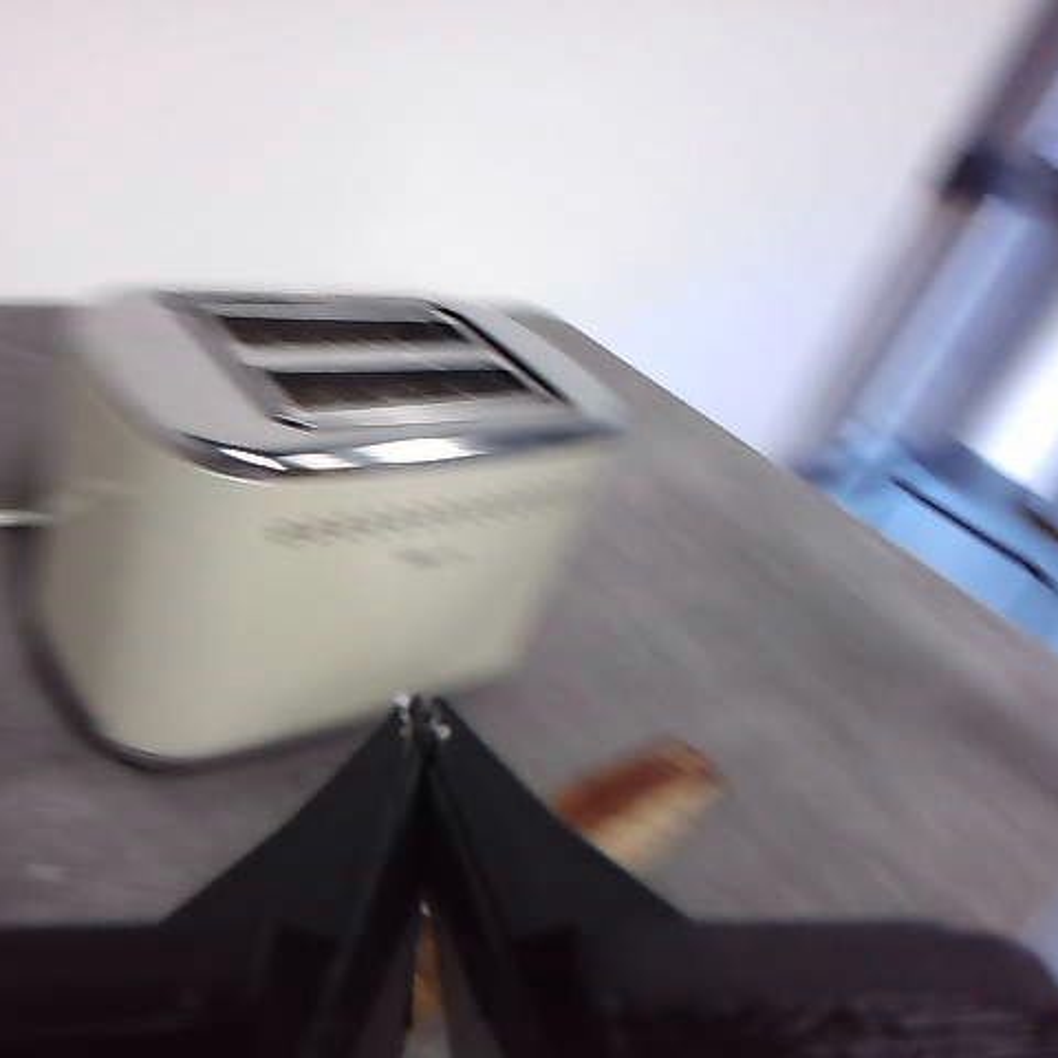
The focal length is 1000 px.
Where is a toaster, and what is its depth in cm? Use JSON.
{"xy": [320, 501], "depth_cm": 38.0}
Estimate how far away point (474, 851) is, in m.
0.090
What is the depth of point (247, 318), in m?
0.462
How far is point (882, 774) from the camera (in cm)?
61.5
